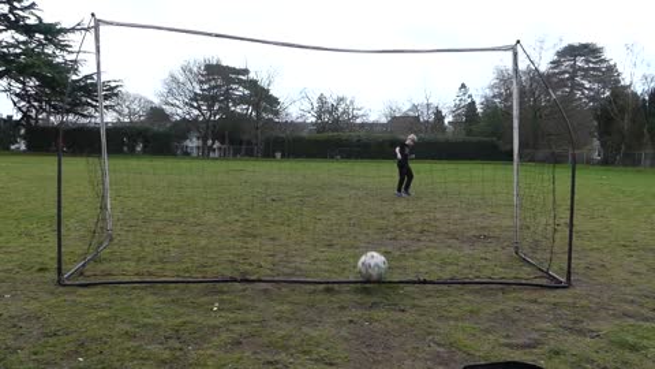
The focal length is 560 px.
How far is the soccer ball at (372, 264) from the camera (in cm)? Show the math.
Edges: (356, 266), (388, 266)
True size ~ 31.2 cm
Size in pixels = 388 - 356 = 32 px
Distance = focal length * true size / size in pixels = 560 * 31.2 / 32 = 546.0 cm
